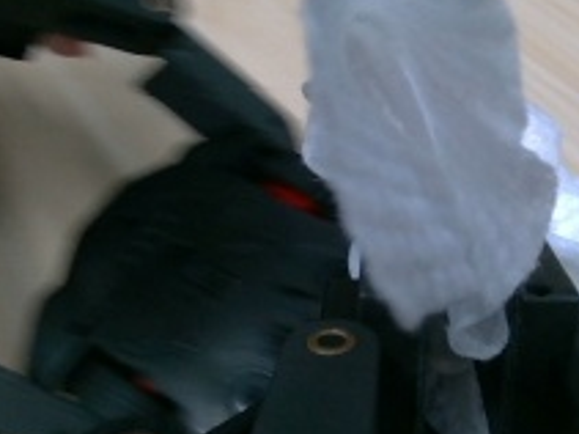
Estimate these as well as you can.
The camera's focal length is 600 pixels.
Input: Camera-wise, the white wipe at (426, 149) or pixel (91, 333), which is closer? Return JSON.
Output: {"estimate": "white wipe at (426, 149)"}
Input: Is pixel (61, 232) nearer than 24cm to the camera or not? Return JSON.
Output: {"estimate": true}
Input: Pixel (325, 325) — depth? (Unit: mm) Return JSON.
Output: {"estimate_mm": 73}
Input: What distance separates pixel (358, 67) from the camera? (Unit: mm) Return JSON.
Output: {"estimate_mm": 83}
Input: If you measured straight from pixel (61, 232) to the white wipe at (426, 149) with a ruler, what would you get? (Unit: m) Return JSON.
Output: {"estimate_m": 0.120}
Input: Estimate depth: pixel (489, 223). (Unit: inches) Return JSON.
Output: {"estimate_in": 3.2}
